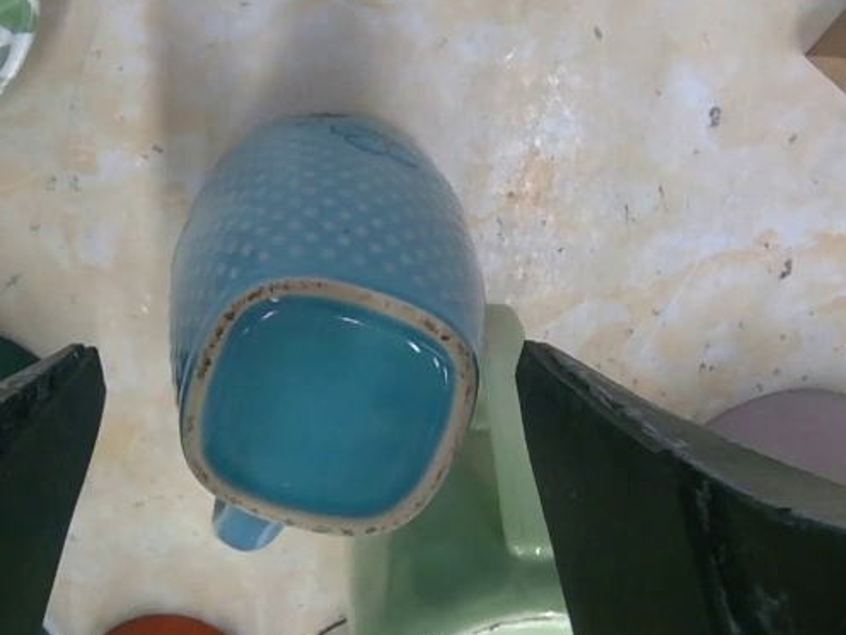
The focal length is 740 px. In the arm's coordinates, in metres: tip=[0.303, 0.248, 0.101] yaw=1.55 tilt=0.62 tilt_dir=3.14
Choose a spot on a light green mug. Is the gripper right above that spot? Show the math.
Light green mug: pixel (456, 591)
Where the gripper would land: (308, 356)
Error right in the image ~ 0.034 m
Error up in the image ~ -0.060 m
Image right, in the arm's axes = (cos(yaw), sin(yaw)) = (cos(1.55), sin(1.55)) = (0.021, 1.000)
Image up, in the arm's axes = (-sin(yaw), cos(yaw)) = (-1.000, 0.021)
Move = error right * image right + error up * image up = 0.034 * (0.021, 1.000) + (-0.060) * (-1.000, 0.021) = (0.061, 0.033) m
Goal = tip + move = (0.303, 0.248) + (0.061, 0.033) = (0.364, 0.281) m
Length of the move = sqrt(0.061**2 + 0.033**2) = 0.069 m
Lined up (within 0.02 m)? 0.069 >= 0.02, so no
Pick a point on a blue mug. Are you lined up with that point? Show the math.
Blue mug: pixel (324, 265)
Where the gripper would land: (308, 356)
Error right in the image ~ 0.004 m
Error up in the image ~ 0.024 m
Image right, in the arm's axes = (cos(yaw), sin(yaw)) = (cos(1.55), sin(1.55)) = (0.021, 1.000)
Image up, in the arm's axes = (-sin(yaw), cos(yaw)) = (-1.000, 0.021)
Move = error right * image right + error up * image up = 0.004 * (0.021, 1.000) + 0.024 * (-1.000, 0.021) = (-0.024, 0.005) m
Goal = tip + move = (0.303, 0.248) + (-0.024, 0.005) = (0.279, 0.253) m
Length of the move = sqrt((-0.024)**2 + 0.005**2) = 0.025 m
Lined up (within 0.02 m)? 0.025 >= 0.02, so no
